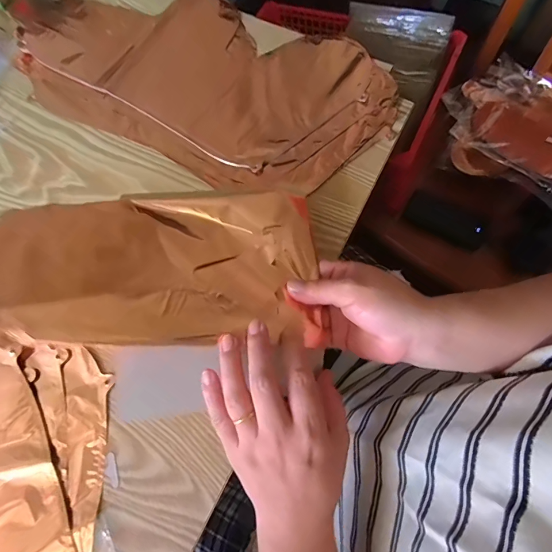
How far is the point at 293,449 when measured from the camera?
24.9cm

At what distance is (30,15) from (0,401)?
47.6 cm

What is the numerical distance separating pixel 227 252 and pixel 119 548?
0.252 m

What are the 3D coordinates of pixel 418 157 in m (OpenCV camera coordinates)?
(0.304, -0.252, 0.781)

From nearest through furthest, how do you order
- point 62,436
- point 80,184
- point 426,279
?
point 62,436 → point 80,184 → point 426,279

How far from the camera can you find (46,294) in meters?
0.260

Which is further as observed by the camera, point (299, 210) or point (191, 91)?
point (191, 91)

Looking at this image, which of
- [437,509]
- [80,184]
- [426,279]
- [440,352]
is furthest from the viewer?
[426,279]

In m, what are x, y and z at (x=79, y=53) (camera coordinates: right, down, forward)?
(-0.242, -0.275, 0.470)

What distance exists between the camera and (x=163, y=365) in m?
0.345

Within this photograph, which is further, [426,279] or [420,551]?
[426,279]

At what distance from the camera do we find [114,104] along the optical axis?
1.461 feet

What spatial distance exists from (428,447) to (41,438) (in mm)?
321

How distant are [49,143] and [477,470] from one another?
1.685 feet

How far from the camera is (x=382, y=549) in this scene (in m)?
0.279

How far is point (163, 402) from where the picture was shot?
0.333 meters

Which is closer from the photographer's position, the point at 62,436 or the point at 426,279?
the point at 62,436

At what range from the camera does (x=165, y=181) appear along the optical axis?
408mm

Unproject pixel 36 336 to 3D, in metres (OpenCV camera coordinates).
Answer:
(-0.160, 0.040, 0.254)

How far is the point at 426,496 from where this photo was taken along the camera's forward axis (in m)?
0.250

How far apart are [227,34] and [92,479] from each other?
512 mm

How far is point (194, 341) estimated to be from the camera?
282 mm

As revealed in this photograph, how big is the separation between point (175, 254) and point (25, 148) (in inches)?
10.84
